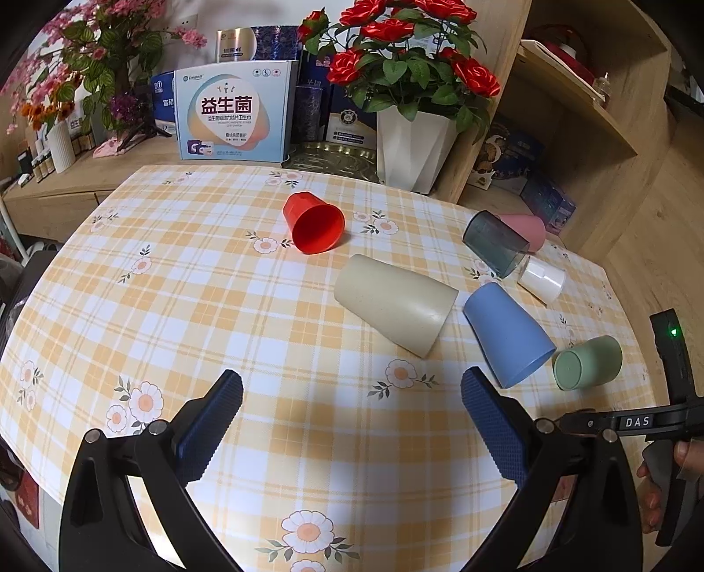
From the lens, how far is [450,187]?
488mm

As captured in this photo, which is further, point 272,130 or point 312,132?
point 312,132

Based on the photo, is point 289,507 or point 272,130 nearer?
point 289,507

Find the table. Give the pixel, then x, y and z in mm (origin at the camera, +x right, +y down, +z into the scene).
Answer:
[198,286], at (-169, -6, 268)

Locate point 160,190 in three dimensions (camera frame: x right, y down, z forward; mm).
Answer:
(-342, -184, 376)

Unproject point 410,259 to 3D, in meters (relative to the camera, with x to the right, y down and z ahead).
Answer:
(0.082, -0.045, 0.360)

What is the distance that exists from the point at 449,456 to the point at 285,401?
0.155 metres

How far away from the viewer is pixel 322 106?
1.852 ft

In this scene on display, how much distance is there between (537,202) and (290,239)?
0.743 metres

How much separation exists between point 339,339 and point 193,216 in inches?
11.17

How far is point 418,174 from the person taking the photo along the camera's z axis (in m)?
0.481

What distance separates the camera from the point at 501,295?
0.265m

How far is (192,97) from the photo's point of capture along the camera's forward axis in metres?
0.400

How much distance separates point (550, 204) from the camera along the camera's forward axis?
1.926 feet

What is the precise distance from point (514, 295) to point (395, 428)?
0.280 meters

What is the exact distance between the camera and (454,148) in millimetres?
463

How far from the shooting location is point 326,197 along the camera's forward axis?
16.67 inches

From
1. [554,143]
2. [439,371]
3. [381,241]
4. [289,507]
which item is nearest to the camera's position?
[289,507]
